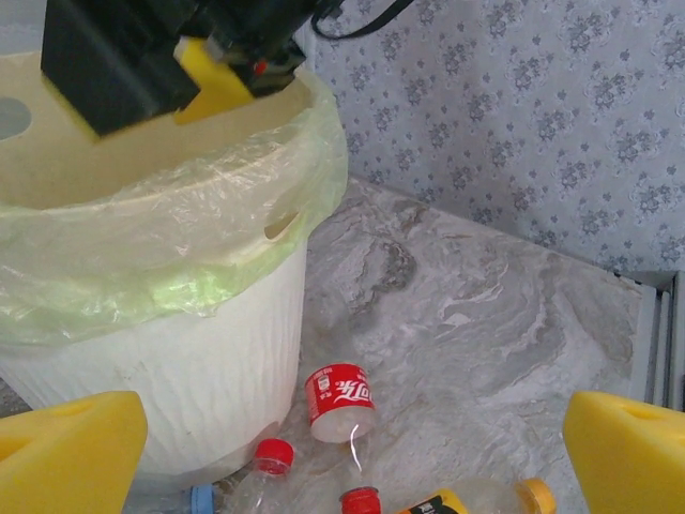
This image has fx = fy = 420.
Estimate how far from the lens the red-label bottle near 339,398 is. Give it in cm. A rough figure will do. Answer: 37 centimeters
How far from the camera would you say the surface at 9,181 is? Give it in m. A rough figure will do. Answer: 0.33 meters
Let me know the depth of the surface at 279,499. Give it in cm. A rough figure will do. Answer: 35 centimeters
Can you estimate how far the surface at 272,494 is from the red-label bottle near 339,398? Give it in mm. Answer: 92 millimeters
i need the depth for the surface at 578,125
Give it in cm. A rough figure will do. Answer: 62 centimeters
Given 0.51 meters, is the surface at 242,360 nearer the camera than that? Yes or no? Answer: Yes
